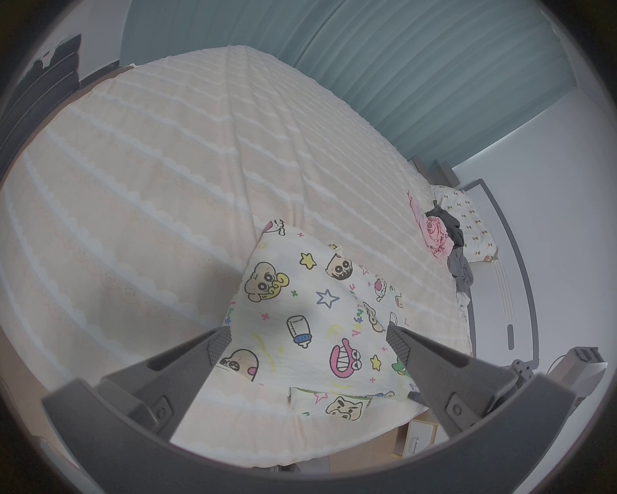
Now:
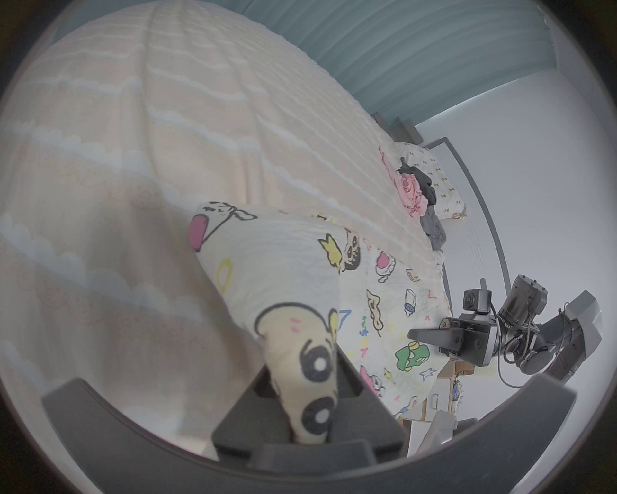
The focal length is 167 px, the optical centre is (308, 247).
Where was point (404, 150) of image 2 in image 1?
[439, 192]
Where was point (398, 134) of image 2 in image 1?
[435, 177]
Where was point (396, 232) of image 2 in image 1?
[409, 267]
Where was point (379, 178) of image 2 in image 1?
[400, 220]
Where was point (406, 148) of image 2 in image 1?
[441, 191]
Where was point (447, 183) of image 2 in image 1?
[480, 225]
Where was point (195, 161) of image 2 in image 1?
[268, 205]
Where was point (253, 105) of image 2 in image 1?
[302, 169]
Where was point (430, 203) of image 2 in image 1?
[457, 244]
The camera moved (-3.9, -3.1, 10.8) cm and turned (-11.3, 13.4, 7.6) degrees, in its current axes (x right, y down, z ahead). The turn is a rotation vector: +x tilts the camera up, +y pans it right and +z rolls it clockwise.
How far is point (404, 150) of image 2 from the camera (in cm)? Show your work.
Match in image 1: (439, 192)
Lens distortion: too large to triangulate
Estimated depth ≈ 100.9 cm
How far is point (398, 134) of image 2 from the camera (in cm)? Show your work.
Match in image 1: (435, 177)
Lens distortion: too large to triangulate
Estimated depth ≈ 129.1 cm
